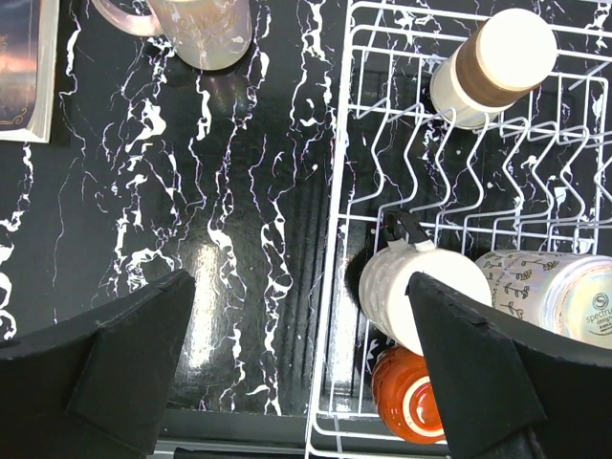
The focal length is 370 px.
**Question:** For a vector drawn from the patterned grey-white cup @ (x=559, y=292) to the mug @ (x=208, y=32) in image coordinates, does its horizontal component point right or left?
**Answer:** left

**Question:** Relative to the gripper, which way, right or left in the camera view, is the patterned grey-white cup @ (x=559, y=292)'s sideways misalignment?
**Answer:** right

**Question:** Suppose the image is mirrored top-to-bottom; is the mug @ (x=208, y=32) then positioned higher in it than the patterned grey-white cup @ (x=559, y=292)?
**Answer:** no

